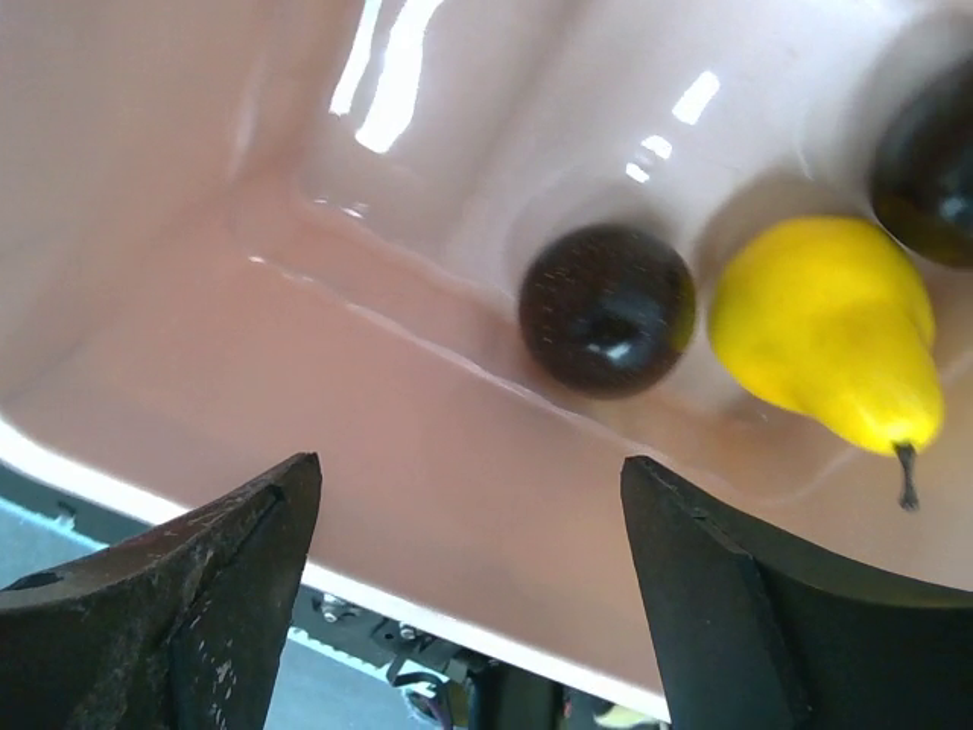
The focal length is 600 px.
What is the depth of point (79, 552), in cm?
38.0
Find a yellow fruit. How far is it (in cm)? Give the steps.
Position in the image: (823, 327)
Edges: (798, 413), (889, 239)
Apparent span = √((889 − 798)² + (413 − 239)²) = 196 px
Real span ≈ 6.8 cm
Depth = focal length × real span ÷ apparent span = 600 × 6.8 ÷ 196 = 20.8 cm
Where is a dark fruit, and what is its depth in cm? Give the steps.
Position in the image: (605, 295)
Edges: (519, 311), (694, 311)
Apparent span = 694 − 519 = 175 px
Real span ≈ 6.2 cm
Depth = focal length × real span ÷ apparent span = 600 × 6.2 ÷ 175 = 21.3 cm
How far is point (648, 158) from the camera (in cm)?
22.7
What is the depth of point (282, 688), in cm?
47.1
